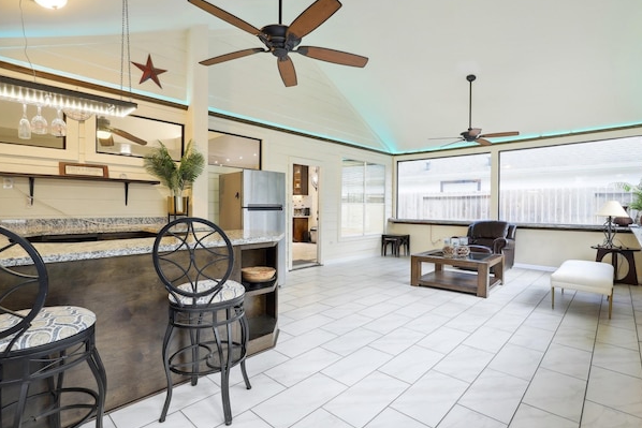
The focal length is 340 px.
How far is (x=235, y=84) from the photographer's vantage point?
17.6 ft

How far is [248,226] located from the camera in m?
4.76

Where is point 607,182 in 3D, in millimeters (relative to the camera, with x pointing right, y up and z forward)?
(4947, 539, 5762)

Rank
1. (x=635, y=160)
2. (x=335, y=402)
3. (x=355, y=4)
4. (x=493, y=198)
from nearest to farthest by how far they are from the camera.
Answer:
1. (x=335, y=402)
2. (x=355, y=4)
3. (x=635, y=160)
4. (x=493, y=198)

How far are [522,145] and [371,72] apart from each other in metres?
3.30

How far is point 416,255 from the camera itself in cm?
507

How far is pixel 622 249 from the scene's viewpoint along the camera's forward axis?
5029 millimetres

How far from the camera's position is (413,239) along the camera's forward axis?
8094 millimetres

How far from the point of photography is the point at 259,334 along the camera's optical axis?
280cm

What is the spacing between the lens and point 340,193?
730 centimetres

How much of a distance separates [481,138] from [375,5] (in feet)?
8.41

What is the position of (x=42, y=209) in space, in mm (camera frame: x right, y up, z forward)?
(-2934, 46, 3651)

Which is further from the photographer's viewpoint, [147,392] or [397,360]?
[397,360]

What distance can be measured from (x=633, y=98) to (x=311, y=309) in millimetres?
5670

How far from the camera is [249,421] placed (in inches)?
75.3

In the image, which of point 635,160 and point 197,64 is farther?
point 635,160

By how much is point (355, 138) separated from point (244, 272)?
5433 mm

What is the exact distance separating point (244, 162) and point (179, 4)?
7.96 feet

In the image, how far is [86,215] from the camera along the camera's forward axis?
12.8 feet

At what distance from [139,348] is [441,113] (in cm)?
620

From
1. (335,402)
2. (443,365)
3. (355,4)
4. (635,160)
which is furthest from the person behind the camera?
(635,160)

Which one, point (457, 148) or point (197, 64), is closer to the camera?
point (197, 64)

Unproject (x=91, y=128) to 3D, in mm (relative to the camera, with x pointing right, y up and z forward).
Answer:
(-2607, 979, 3928)
